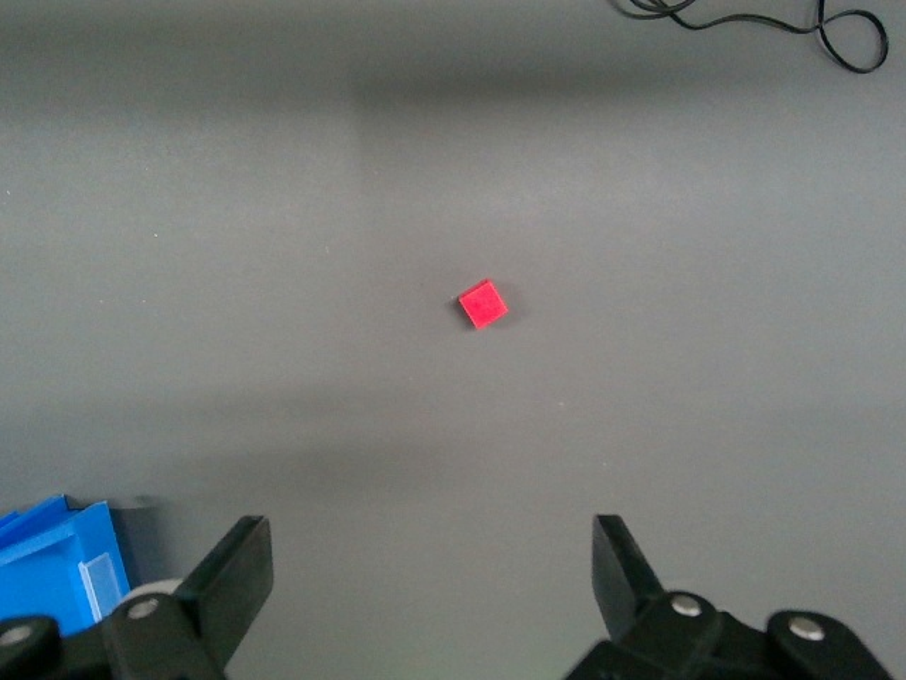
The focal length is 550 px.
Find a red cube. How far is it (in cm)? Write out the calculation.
Position in the image: (482, 302)
Endpoints: (472, 288), (494, 322)
Size in pixels = √((494 - 472)² + (322 - 288)²) = 40 px
Actual size ≈ 4.2 cm
Distance = focal length · actual size / size in pixels = 550 · 4.2 / 40 = 57.8 cm
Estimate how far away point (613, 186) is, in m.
0.552
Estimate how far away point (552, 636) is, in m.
0.636
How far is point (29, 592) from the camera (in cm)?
60.4
